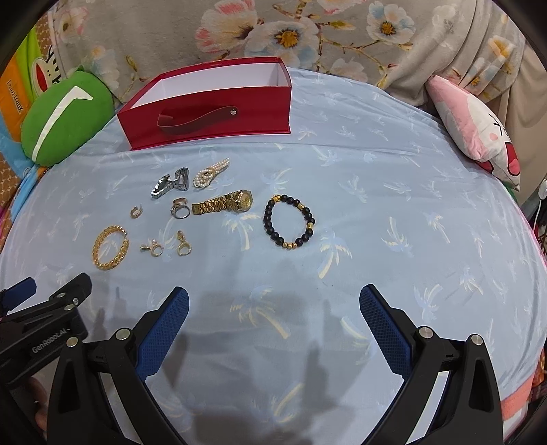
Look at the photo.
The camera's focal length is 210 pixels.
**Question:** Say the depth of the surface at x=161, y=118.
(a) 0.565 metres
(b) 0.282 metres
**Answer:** b

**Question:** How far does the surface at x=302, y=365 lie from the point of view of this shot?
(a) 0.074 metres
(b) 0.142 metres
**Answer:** b

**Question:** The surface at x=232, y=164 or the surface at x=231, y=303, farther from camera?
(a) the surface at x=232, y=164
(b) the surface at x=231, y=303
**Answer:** a

